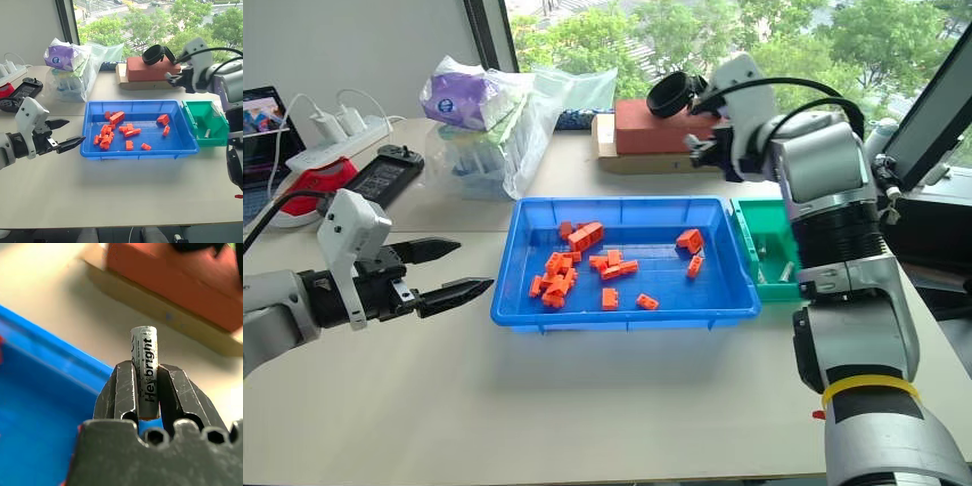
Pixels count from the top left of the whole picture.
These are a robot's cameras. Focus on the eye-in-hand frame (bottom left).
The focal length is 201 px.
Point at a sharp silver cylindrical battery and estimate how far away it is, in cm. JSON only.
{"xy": [144, 372], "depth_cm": 9.8}
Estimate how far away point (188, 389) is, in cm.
7.2
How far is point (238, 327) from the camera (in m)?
0.263
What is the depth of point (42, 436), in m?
0.209
